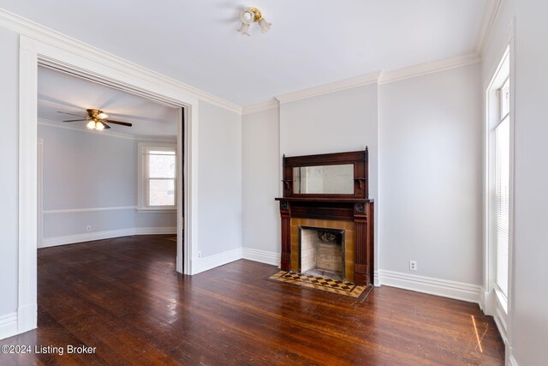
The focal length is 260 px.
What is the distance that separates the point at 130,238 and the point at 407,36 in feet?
22.2

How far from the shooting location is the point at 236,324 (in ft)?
7.85

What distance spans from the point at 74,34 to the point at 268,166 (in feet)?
9.27

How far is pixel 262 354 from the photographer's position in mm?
1953

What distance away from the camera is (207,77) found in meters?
3.37

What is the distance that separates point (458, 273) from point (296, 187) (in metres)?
2.21

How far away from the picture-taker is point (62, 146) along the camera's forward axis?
5645 millimetres

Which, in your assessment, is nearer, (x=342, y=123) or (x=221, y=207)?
(x=342, y=123)

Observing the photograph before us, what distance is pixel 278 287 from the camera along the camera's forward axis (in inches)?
128

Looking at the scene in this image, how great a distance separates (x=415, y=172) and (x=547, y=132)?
199 cm

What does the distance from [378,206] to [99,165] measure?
6.28 meters

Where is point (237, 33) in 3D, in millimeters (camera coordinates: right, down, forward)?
(-337, -1387, 2396)

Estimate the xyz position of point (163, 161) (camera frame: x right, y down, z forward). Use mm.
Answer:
(-3007, -585, 7074)

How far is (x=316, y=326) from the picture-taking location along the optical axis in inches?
92.1

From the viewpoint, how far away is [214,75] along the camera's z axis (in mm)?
3297

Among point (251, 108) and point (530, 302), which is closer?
point (530, 302)

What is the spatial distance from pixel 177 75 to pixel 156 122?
2.62 metres

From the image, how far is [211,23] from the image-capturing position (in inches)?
89.1

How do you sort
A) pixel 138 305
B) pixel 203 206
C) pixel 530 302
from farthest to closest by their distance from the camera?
pixel 203 206, pixel 138 305, pixel 530 302

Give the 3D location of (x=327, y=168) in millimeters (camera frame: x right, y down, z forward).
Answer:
(753, -205, 3643)

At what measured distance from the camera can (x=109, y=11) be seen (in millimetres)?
2104

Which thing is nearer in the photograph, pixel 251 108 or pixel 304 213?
pixel 304 213

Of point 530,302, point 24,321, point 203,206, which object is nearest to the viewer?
point 530,302
